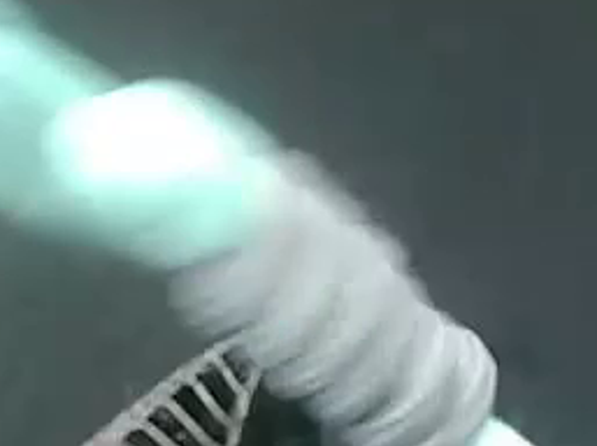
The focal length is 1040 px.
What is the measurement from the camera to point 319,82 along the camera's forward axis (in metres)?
0.33

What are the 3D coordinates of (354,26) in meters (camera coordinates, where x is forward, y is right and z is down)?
(0.343, 0.018, -0.064)

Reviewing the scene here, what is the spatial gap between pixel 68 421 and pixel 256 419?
0.18 metres

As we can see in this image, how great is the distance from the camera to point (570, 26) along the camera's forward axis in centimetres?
34.6

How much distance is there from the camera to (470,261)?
30.2 cm

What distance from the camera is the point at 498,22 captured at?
0.35 m

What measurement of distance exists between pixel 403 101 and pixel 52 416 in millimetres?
139

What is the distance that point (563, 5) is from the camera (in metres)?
0.35

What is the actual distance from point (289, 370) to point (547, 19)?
264 mm

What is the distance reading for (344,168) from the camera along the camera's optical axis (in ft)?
1.04

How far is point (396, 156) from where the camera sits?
319mm

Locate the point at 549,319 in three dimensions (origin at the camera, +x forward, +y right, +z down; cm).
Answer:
(29.3, 7.1, 2.8)

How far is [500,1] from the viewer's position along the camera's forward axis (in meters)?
0.35

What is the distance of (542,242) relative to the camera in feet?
1.00

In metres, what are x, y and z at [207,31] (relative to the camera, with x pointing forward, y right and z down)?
(0.340, -0.028, -0.061)
